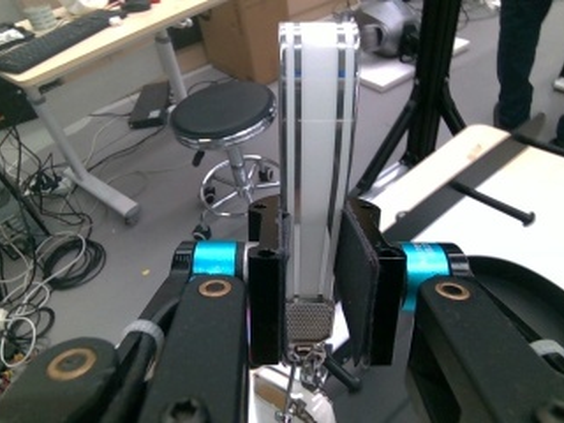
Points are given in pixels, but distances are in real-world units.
Measured point to point, the spot at pixel (515,89) and the spot at pixel (155,69) are 5 feet apart.
The camera sees the spot at pixel (549,53) at a depth of 7 feet.
The photo places the spot at pixel (155,69) at a depth of 6 feet.
Depth-wise, of the spot at pixel (59,117) and the spot at pixel (96,115), the nearer is the spot at pixel (59,117).
Along the camera's viewing axis, the spot at pixel (9,268) is 4 feet out.
The distance from the camera to the spot at pixel (515,89) is 5 feet.
In this image, the depth of the spot at pixel (157,87) is roughly 7 feet.
